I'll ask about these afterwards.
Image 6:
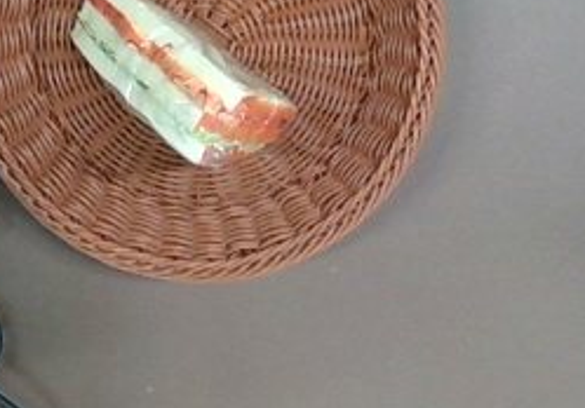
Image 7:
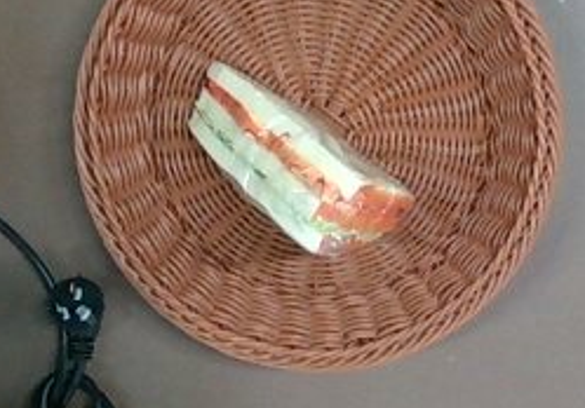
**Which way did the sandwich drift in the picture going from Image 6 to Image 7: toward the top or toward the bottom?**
Toward the bottom

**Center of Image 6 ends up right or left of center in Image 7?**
Right

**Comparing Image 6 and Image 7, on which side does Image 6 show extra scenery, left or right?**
Right

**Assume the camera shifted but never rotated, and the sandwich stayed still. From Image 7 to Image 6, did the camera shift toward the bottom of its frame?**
Yes

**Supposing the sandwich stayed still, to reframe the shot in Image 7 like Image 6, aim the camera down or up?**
Down

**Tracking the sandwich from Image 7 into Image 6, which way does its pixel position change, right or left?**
Left

